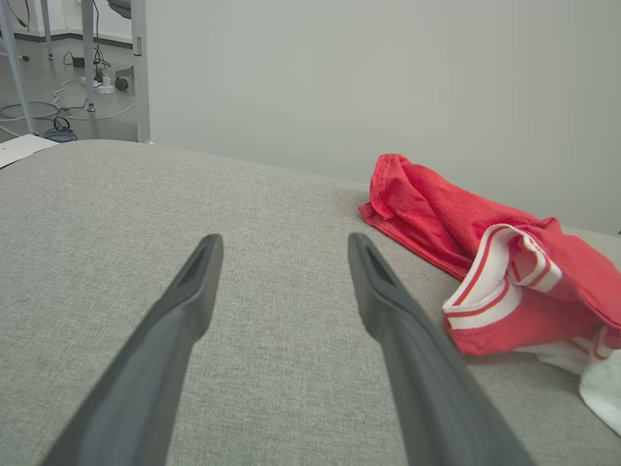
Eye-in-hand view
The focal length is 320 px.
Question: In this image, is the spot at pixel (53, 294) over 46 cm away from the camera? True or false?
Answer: false

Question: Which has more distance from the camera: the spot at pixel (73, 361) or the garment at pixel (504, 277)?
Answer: garment at pixel (504, 277)

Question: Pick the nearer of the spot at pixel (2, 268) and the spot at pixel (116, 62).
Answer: spot at pixel (2, 268)

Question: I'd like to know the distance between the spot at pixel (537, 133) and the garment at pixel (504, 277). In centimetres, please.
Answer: 56.4

